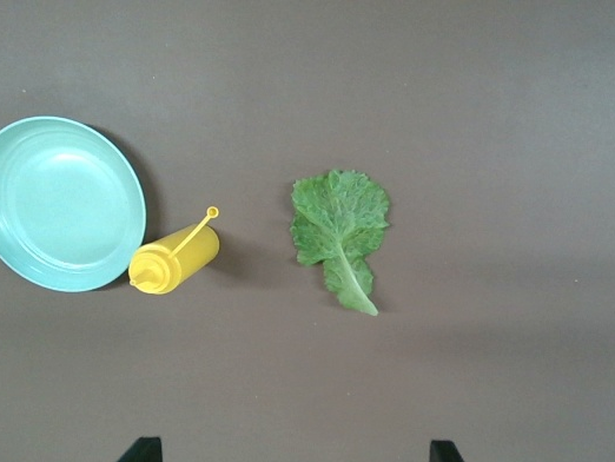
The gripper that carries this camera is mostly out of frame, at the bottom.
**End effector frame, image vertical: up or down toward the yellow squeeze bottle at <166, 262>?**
In the camera picture, the vertical way to aim at the yellow squeeze bottle at <166, 262> is up.

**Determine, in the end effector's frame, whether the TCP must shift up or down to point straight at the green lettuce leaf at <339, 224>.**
In the gripper frame, the vertical direction toward the green lettuce leaf at <339, 224> is up.

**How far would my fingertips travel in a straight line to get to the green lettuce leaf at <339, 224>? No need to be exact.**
Measured from the fingertips, the green lettuce leaf at <339, 224> is 376 mm away.

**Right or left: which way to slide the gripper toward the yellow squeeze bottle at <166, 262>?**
The side of the gripper that the yellow squeeze bottle at <166, 262> is on is the left.

